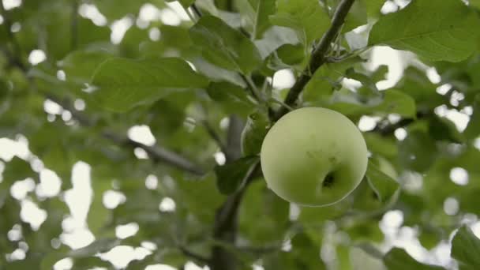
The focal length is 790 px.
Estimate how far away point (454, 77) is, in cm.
65.6
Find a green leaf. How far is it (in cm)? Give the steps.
Location: (141, 81)
Opposite edges: (91, 88), (202, 76)
Apparent span = sqrt((202 - 91)**2 + (88 - 76)**2) = 112 px
Real span ~ 8.2 cm
Distance = focal length * real span / apparent span = 790 * 8.2 / 112 = 57.8 cm
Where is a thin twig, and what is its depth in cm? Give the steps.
Location: (214, 135)
Opposite edges: (203, 120), (226, 151)
Apparent span = sqrt((226 - 203)**2 + (151 - 120)**2) = 39 px
Real span ~ 3.9 cm
Distance = focal length * real span / apparent span = 790 * 3.9 / 39 = 79.0 cm
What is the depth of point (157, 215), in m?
0.780
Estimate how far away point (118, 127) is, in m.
0.827
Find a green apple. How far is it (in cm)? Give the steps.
Location: (313, 157)
Opposite edges: (260, 161), (367, 152)
Apparent span = sqrt((367 - 260)**2 + (161 - 152)**2) = 107 px
Real span ~ 6.6 cm
Distance = focal length * real span / apparent span = 790 * 6.6 / 107 = 48.7 cm
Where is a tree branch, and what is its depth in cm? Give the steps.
Location: (129, 143)
Opposite edges: (46, 95), (202, 174)
Apparent span = sqrt((202 - 46)**2 + (174 - 95)**2) = 175 px
Real span ~ 18.1 cm
Distance = focal length * real span / apparent span = 790 * 18.1 / 175 = 81.7 cm
